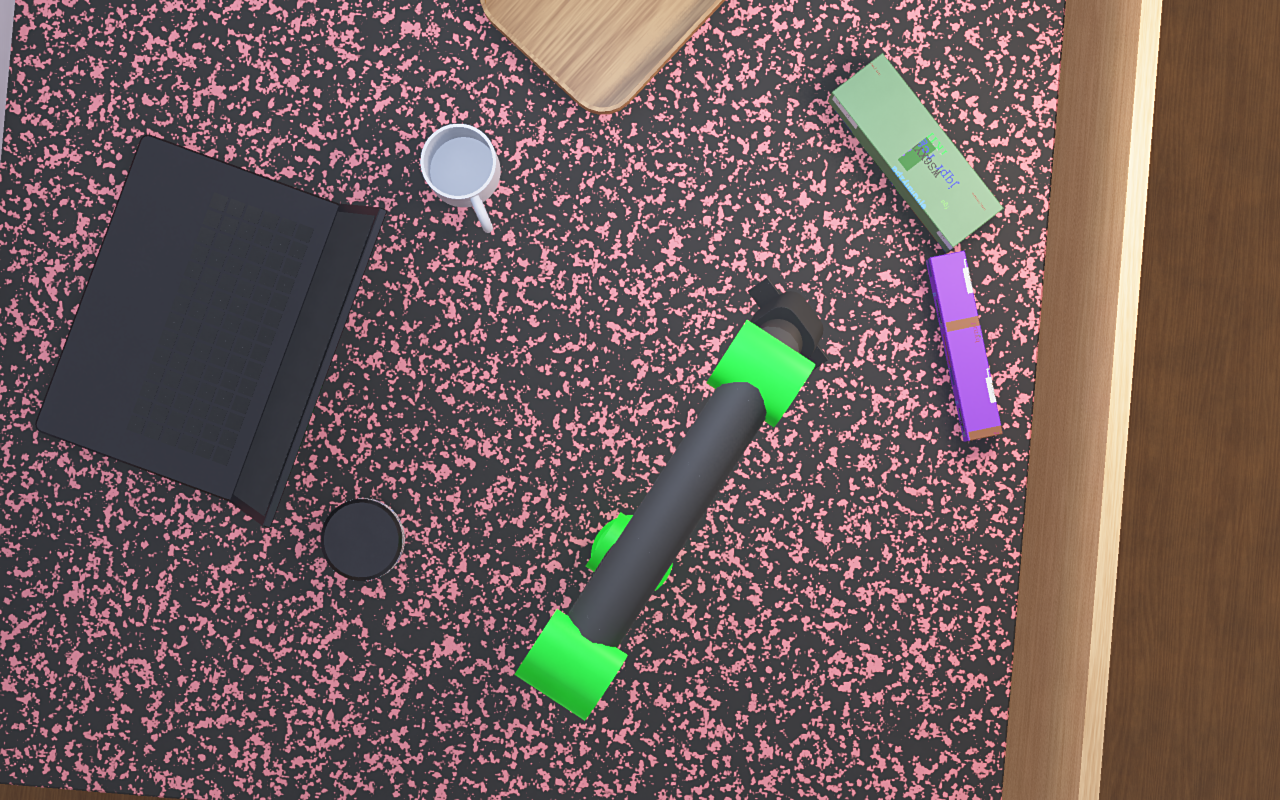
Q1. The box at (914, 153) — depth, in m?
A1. Roughly 2.9 meters.

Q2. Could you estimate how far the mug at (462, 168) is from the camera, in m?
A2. Roughly 3.0 meters.

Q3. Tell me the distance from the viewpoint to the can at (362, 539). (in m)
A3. Roughly 3.0 meters.

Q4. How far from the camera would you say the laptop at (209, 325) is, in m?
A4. Roughly 3.0 meters.

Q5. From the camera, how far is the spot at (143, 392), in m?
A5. Roughly 3.0 meters.

